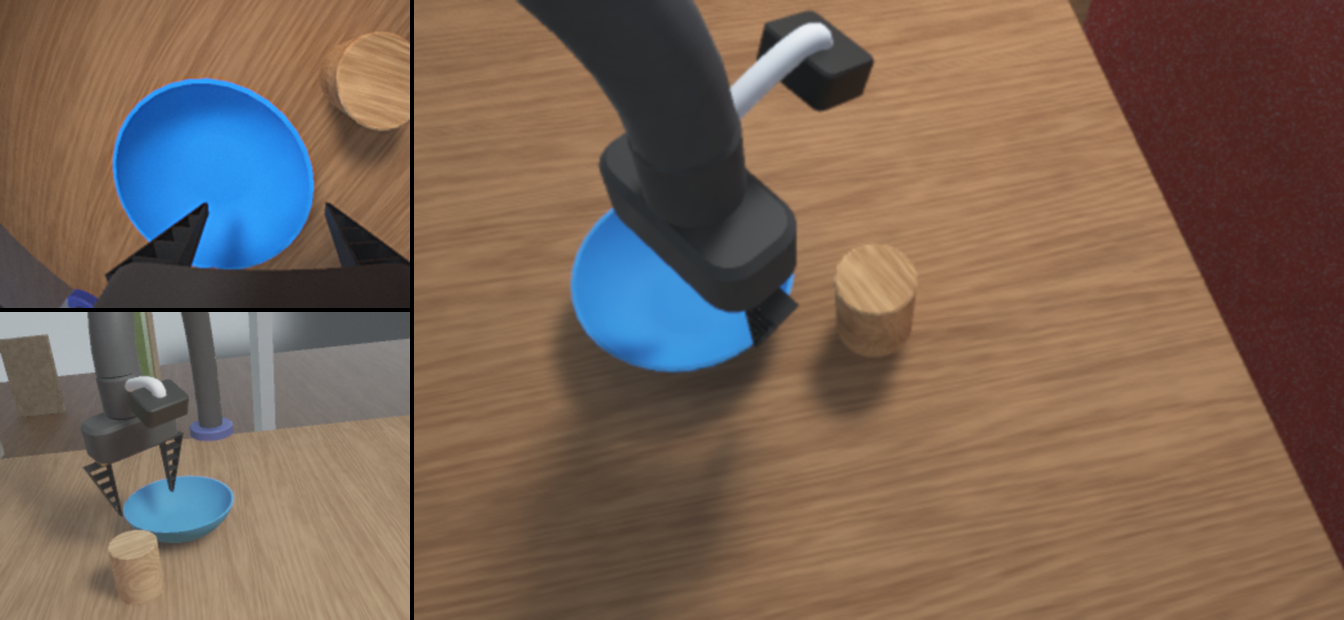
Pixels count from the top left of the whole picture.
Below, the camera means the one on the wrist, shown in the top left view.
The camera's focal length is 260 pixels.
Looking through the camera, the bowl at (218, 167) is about 218 mm away.
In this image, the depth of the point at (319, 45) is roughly 169 mm.
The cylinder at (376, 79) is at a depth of 110 mm.
